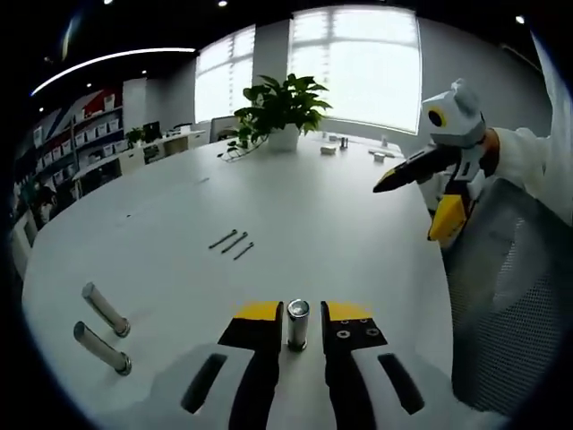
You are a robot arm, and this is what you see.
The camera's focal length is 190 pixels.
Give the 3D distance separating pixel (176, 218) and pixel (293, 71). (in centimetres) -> approximately 268.8 cm
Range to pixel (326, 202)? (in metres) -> approximately 0.378 m
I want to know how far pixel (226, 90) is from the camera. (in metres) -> approximately 2.671 m
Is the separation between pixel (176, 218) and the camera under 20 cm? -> no
